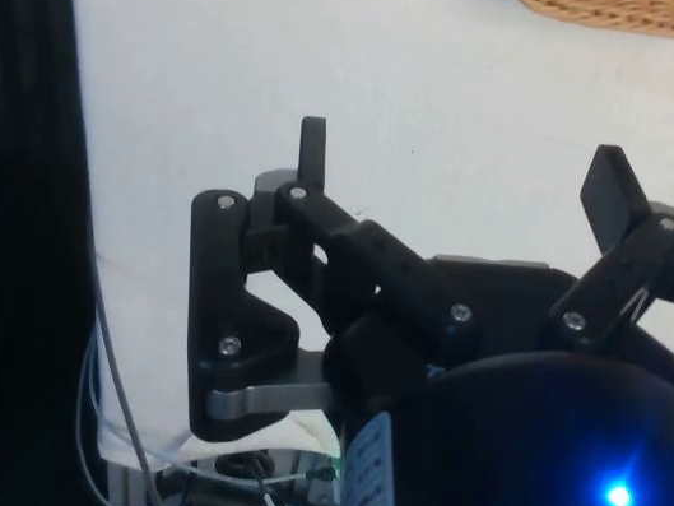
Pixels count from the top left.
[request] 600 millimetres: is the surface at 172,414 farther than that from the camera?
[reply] Yes.
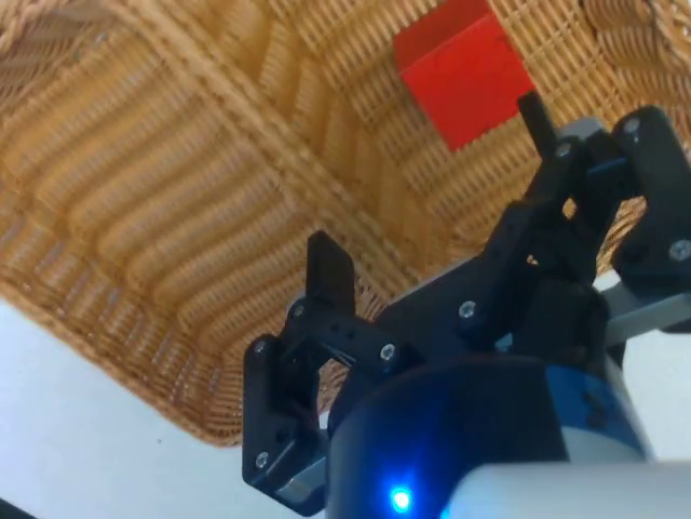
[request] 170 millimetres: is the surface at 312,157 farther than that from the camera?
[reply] Yes.
